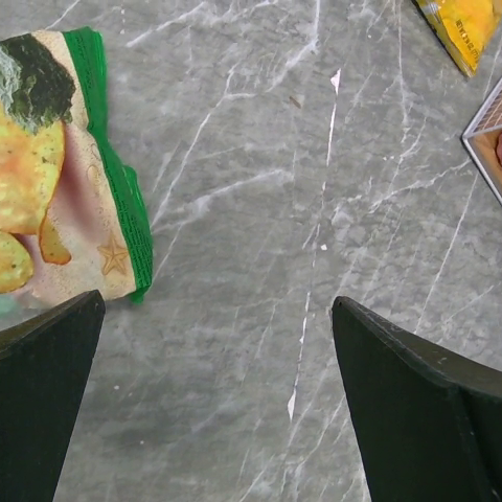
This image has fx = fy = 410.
Ignoring left-right and up-down, how far ahead of the fingers along the tool axis is the chips bag at pixel (22, 214) (cm)?
=> Depth-wise, along the approach, the chips bag at pixel (22, 214) lies in front of the fingers by 5.0 centimetres.
How far should you strafe to line up with the chips bag at pixel (22, 214) (cm)?
=> The left/right gap between the gripper fingers and the chips bag at pixel (22, 214) measures 9.1 centimetres to the left.
